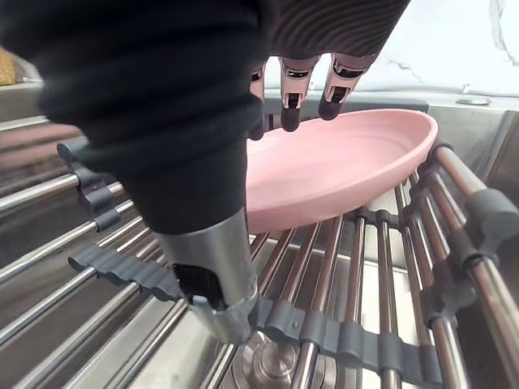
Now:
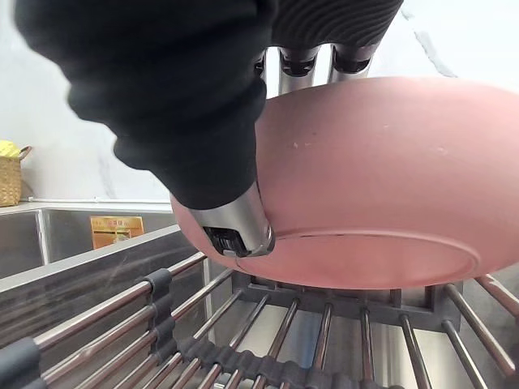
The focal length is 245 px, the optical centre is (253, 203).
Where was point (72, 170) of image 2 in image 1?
hidden
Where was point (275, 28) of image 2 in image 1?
on the gripper
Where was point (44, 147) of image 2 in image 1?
hidden
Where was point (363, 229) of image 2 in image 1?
moved
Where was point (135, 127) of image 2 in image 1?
on the gripper
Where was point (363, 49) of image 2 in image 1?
on the gripper
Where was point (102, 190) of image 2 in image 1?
hidden
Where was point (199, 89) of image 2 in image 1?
on the gripper
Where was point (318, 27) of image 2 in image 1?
on the gripper
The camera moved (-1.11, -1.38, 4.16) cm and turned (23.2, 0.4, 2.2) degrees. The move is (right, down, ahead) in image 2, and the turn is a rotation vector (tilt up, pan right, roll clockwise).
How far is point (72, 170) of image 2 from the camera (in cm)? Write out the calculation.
Match in image 1: hidden, so can't triangulate
Depth ≈ 54.4 cm
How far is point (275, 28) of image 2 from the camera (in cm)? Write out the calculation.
Match in image 1: it moves with the camera, so can't triangulate
Depth ≈ 7.1 cm
